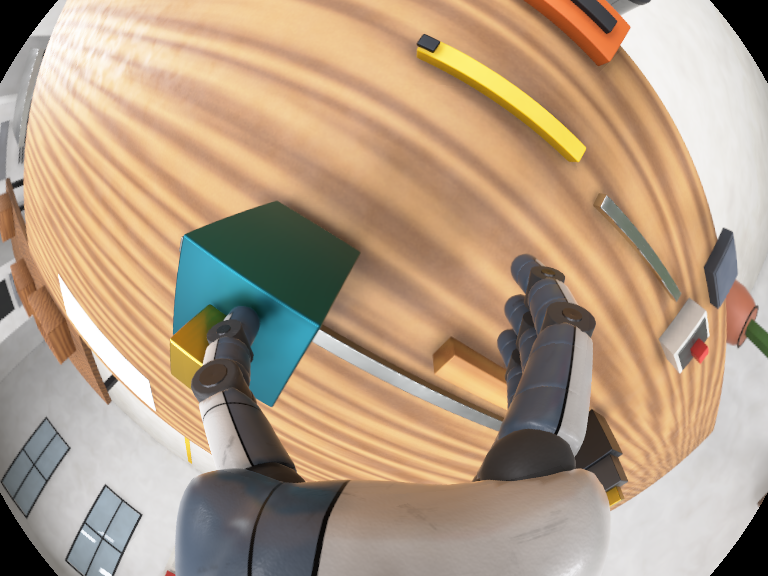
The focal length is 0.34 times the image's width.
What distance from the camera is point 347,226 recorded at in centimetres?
25.2

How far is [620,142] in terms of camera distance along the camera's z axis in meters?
0.17

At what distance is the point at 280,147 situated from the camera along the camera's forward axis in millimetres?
221

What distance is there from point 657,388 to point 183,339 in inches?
30.59

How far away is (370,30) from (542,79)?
6.76 inches

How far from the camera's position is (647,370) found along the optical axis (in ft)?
0.99

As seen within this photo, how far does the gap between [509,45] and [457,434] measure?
0.53 m

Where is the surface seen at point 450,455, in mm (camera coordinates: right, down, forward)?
(127, 320, 419)

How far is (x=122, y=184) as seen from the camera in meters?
0.24

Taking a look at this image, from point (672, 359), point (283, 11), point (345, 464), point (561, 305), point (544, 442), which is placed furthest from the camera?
point (345, 464)

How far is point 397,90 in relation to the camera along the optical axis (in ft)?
0.62

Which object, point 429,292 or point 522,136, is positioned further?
point 429,292

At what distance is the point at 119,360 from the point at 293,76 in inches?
32.33

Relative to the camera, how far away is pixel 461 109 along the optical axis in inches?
7.58

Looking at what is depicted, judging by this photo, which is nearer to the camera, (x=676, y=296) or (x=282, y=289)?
(x=282, y=289)

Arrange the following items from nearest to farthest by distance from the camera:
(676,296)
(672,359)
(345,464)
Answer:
(676,296) < (672,359) < (345,464)

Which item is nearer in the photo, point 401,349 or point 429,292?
point 429,292

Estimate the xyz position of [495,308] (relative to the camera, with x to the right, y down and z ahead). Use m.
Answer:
(0.125, 0.023, 0.276)

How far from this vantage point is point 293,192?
0.24 metres

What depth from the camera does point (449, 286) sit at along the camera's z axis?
0.27 m

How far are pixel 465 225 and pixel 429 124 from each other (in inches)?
4.02

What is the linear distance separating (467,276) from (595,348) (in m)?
0.24

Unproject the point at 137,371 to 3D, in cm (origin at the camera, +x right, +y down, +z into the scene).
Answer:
(-64.7, 21.9, 44.6)
